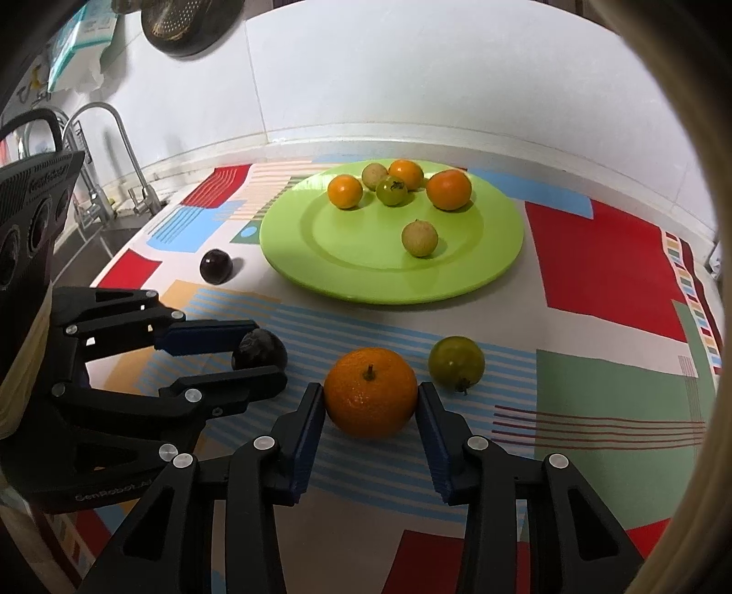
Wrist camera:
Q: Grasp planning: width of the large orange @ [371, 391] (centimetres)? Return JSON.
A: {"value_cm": 3.8}
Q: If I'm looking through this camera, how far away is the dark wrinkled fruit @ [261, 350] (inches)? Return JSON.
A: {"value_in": 5.0}
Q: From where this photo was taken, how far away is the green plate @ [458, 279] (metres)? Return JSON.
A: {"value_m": 0.164}
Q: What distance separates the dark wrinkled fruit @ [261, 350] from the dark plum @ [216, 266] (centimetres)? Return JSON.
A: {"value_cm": 10.8}
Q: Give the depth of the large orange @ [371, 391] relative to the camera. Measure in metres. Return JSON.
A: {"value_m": 0.103}
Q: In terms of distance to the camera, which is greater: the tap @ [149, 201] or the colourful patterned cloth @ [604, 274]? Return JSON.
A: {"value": "tap"}
